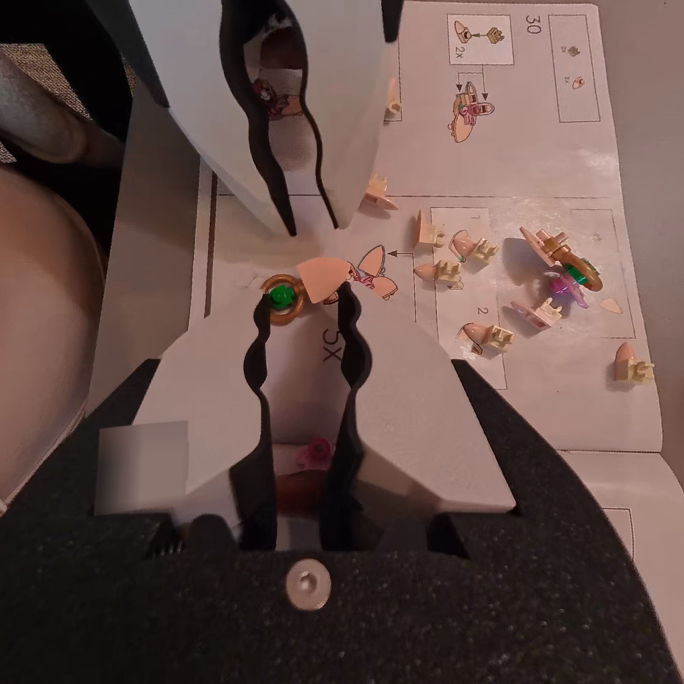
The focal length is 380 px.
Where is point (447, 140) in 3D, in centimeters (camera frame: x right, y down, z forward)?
(4.5, -8.8, 16.4)

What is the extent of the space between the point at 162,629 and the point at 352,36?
4.94 inches

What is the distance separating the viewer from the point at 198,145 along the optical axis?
114 millimetres

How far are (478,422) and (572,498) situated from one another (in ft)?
0.062

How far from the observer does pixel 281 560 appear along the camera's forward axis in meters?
0.053

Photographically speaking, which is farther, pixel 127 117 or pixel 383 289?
pixel 127 117

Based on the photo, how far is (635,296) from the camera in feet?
0.527

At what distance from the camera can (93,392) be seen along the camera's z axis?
13.8cm

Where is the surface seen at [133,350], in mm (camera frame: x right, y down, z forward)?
(-82, 3, 142)

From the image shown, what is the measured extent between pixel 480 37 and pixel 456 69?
0.021 meters

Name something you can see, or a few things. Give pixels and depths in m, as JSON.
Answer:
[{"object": "peach petal", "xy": [321, 276], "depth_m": 0.140}, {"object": "green stud", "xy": [282, 298], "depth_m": 0.141}, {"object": "half-built flower", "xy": [564, 267], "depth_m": 0.152}, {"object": "open instruction booklet", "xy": [544, 163], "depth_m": 0.167}]

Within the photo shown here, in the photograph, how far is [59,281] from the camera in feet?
0.651

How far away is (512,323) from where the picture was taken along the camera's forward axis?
0.155 metres

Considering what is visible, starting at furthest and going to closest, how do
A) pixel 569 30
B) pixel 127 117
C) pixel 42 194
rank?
1. pixel 127 117
2. pixel 42 194
3. pixel 569 30

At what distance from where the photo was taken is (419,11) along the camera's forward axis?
17.3 cm

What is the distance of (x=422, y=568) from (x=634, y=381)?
136 mm

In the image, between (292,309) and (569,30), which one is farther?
(569,30)

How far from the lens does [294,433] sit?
0.466 ft
